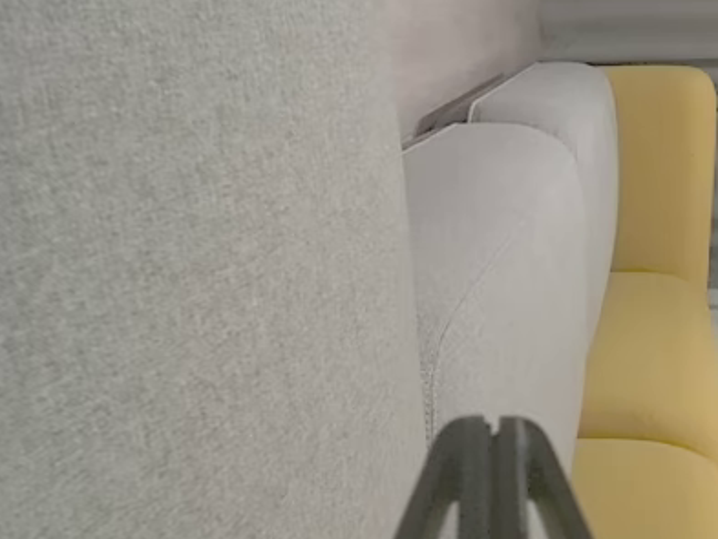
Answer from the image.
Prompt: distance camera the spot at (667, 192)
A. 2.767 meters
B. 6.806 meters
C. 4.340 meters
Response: A

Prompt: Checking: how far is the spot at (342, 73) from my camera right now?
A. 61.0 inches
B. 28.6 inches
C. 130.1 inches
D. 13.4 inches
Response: D

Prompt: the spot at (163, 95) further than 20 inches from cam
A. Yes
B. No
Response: B

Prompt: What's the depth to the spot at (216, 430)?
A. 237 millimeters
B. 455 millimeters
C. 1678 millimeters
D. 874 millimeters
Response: A

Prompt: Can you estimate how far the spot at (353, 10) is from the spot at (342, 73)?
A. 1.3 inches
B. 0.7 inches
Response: A

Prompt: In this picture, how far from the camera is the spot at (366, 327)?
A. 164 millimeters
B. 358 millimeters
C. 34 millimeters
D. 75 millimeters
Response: B

